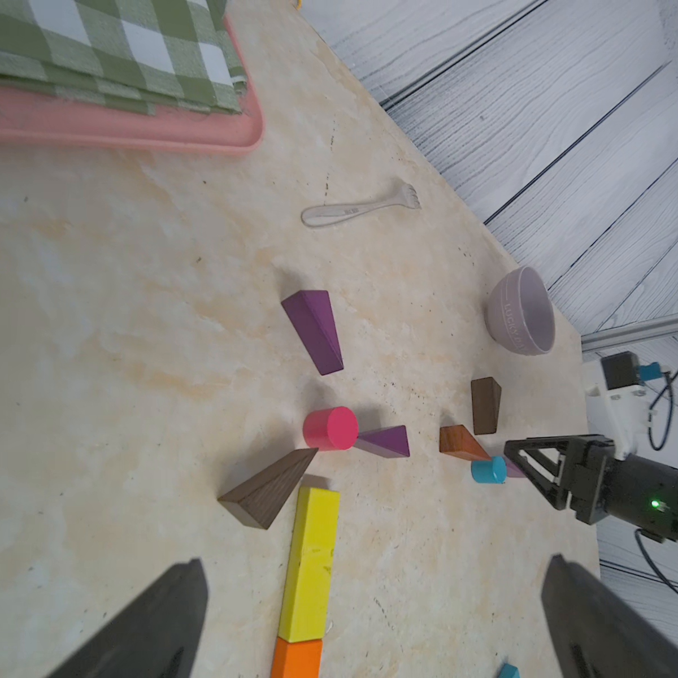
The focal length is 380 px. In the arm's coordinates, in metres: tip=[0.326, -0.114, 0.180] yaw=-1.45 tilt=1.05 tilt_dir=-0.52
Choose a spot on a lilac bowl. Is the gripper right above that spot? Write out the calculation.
Lilac bowl: at (520, 311)
Going straight down, the gripper lands at: (144, 526)
Error right in the image ≈ 0.371 m
Error up in the image ≈ 0.210 m
Image right, in the arm's axes = (cos(yaw), sin(yaw)) = (cos(-1.45), sin(-1.45)) = (0.121, -0.993)
Image up, in the arm's axes = (-sin(yaw), cos(yaw)) = (0.993, 0.121)
Move = error right × image right + error up × image up = 0.371 × (0.121, -0.993) + 0.210 × (0.993, 0.121) = (0.253, -0.343) m
New position = tip + move = (0.326, -0.114) + (0.253, -0.343) = (0.579, -0.457) m
Distance to move = √(0.253² + (-0.343)²) = 0.426 m
Lined up (within 0.02 m)? 0.426 ≥ 0.02, so no
